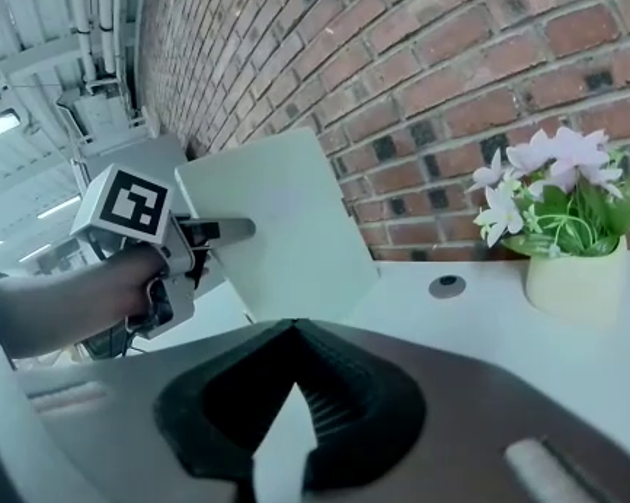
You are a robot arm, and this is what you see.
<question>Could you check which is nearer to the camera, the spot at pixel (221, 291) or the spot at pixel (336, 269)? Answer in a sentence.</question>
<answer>Out of the spot at pixel (221, 291) and the spot at pixel (336, 269), closest to the camera is the spot at pixel (336, 269).</answer>
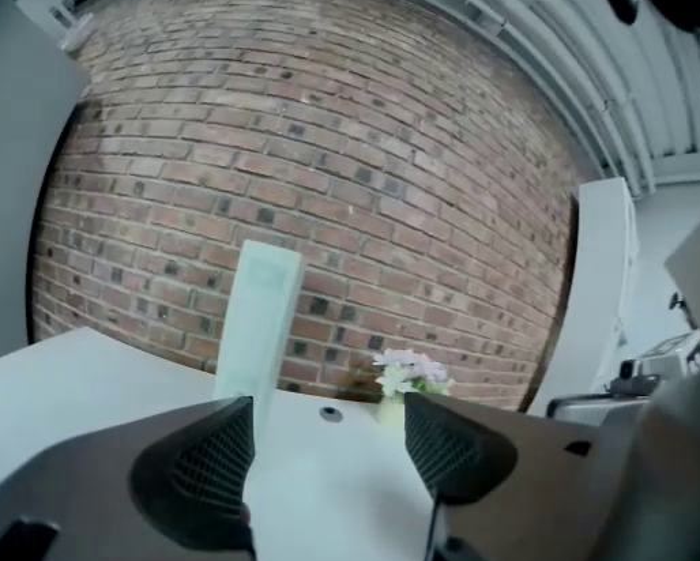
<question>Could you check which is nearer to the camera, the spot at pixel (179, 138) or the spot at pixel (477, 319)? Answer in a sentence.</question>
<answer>Out of the spot at pixel (179, 138) and the spot at pixel (477, 319), closest to the camera is the spot at pixel (179, 138).</answer>
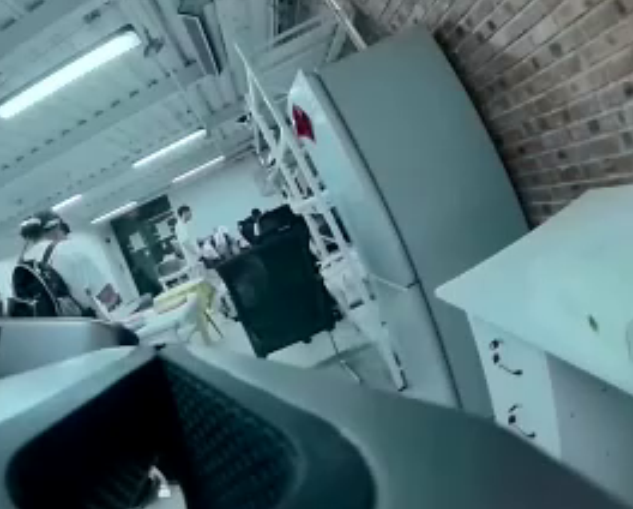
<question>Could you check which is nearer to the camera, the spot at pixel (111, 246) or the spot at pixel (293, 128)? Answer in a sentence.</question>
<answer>Out of the spot at pixel (111, 246) and the spot at pixel (293, 128), closest to the camera is the spot at pixel (293, 128).</answer>
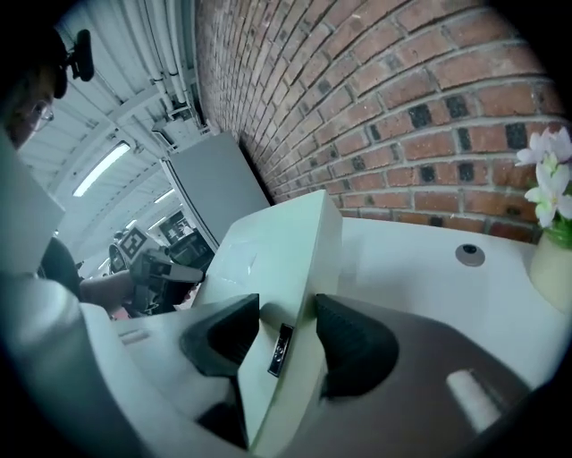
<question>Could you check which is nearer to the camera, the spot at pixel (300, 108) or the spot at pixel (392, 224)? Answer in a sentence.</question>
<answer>Out of the spot at pixel (300, 108) and the spot at pixel (392, 224), closest to the camera is the spot at pixel (392, 224).</answer>
